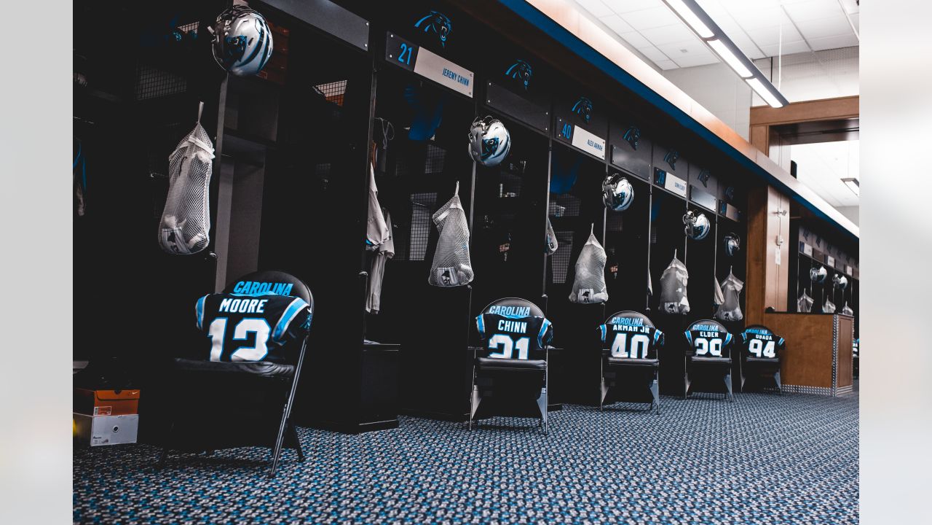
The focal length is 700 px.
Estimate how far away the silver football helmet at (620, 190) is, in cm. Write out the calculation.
Endpoints: (617, 173), (617, 211)
Real span ≈ 32.4 cm
Span in the image = 211 − 173 = 38 px
Depth = focal length × real span ÷ span in the image = 700 × 32.4 ÷ 38 = 596.8 cm
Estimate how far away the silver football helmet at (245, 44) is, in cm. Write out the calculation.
Endpoints: (240, 4), (240, 76)
Real span ≈ 29.8 cm
Span in the image = 76 − 4 = 72 px
Depth = focal length × real span ÷ span in the image = 700 × 29.8 ÷ 72 = 289.7 cm
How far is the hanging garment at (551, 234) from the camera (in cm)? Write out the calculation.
Endpoints: (548, 217), (550, 254)
Real span ≈ 30.0 cm
Span in the image = √((550 − 548)² + (254 − 217)²) = 37 px
Depth = focal length × real span ÷ span in the image = 700 × 30.0 ÷ 37 = 567.6 cm
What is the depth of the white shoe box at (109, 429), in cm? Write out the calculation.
Endpoints: (74, 429), (138, 431)
Real span ≈ 27.7 cm
Span in the image = √((138 − 74)² + (431 − 429)²) = 64 px
Depth = focal length × real span ÷ span in the image = 700 × 27.7 ÷ 64 = 303.0 cm
